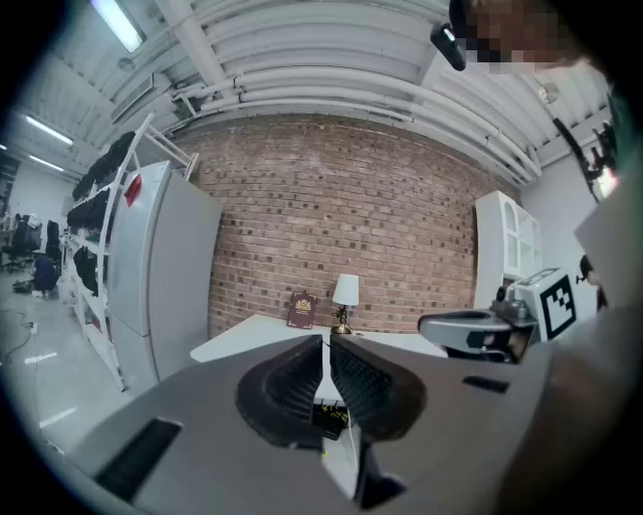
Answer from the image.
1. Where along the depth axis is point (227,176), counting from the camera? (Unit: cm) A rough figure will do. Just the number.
106
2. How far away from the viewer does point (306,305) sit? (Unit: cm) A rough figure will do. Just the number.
93
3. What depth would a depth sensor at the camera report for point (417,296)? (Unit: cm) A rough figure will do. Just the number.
99
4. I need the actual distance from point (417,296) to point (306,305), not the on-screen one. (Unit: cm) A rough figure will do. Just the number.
80
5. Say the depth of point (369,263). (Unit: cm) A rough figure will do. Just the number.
101
